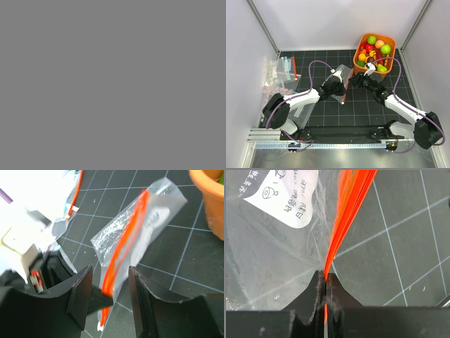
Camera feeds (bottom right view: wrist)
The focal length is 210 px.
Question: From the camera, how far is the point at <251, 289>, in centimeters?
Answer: 21.7 centimeters

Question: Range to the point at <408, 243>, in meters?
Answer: 0.340 meters

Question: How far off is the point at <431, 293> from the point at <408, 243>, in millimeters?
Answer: 116 millimeters

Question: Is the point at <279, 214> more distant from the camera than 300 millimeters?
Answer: No

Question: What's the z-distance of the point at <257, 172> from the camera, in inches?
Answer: 8.2 inches

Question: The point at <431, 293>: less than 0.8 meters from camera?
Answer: Yes

